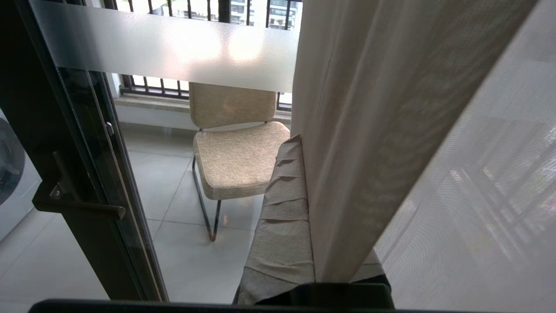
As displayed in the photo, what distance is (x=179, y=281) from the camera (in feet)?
4.304

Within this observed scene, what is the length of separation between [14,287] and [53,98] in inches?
54.85

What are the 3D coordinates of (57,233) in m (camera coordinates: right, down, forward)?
(-1.140, 0.364, 1.422)

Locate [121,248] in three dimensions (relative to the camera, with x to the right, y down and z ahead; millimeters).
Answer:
(-302, 166, 532)

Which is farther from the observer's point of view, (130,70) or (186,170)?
(186,170)

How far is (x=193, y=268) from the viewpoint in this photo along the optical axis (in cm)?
136.1

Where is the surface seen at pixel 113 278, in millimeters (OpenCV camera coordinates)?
(-351, 246, 588)

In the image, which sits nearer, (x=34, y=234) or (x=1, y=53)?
(x=1, y=53)

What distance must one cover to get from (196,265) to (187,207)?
367mm

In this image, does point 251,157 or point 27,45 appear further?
point 251,157

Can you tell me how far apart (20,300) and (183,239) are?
68.3 centimetres

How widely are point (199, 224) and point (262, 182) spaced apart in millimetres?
490

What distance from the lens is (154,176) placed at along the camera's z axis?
175.6 cm

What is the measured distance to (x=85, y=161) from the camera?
1.328ft

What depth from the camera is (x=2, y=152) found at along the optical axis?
125.9 cm

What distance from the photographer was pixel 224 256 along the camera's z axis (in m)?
1.426

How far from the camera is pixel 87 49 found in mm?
325

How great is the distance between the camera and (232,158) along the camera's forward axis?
1423 millimetres

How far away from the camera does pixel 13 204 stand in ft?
4.434

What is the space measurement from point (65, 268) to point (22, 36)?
1.387 m

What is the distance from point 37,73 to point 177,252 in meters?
1.253
